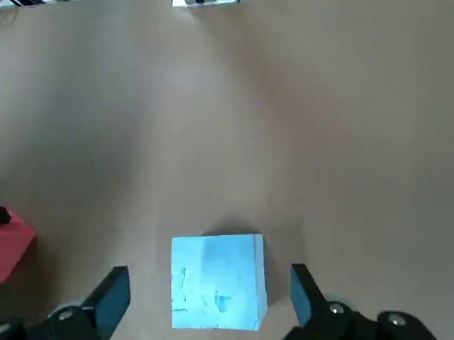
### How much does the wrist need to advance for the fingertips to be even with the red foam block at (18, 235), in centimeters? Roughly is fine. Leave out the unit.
12

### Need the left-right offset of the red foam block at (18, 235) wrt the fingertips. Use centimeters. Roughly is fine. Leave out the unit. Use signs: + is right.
-20

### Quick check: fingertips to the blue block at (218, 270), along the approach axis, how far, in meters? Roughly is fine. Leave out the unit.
0.02

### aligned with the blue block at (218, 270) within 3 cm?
yes

